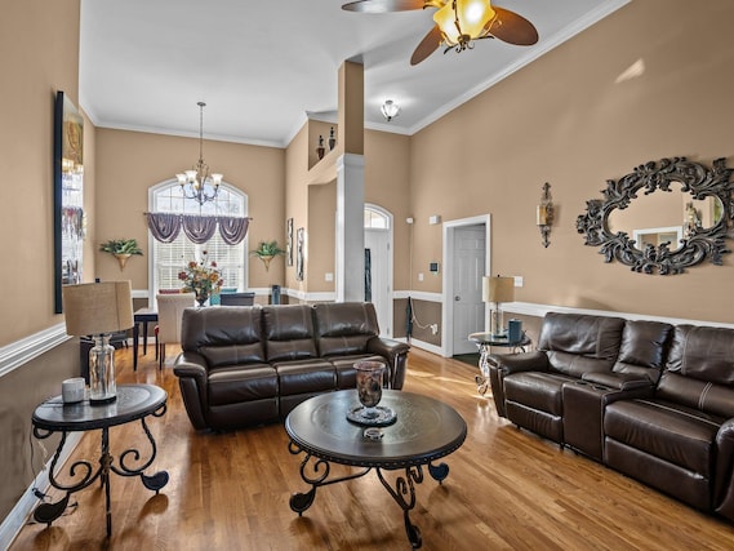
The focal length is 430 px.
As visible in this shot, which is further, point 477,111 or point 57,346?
point 477,111

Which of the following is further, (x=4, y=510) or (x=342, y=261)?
(x=342, y=261)

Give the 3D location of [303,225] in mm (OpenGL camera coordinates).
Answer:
(-1078, 851, -7155)

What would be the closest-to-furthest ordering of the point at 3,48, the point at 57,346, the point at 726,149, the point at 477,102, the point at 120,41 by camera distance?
the point at 3,48 → the point at 57,346 → the point at 726,149 → the point at 120,41 → the point at 477,102

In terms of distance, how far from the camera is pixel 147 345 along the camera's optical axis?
7304 mm

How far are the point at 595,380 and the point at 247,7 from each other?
14.9ft

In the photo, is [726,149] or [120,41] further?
[120,41]

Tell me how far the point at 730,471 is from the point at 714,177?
220 centimetres

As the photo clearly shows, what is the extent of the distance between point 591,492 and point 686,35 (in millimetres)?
3643

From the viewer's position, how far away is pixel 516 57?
5.16 metres

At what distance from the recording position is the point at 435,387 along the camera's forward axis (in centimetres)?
502

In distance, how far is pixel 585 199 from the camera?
176 inches

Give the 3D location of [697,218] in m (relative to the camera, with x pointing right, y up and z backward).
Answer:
(2.63, 0.45, -3.50)

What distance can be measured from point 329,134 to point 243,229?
97.1 inches

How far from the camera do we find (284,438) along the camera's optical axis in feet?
11.4

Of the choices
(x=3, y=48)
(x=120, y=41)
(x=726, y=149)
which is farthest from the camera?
(x=120, y=41)

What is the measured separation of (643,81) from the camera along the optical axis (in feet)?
12.9

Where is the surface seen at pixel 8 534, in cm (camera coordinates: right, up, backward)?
(-178, -129, -204)

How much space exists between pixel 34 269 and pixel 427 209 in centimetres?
572

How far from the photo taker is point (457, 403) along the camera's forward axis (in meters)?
4.45

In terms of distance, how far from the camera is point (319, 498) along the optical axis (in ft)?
8.44

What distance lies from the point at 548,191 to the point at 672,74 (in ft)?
4.93

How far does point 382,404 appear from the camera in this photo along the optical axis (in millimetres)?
2635
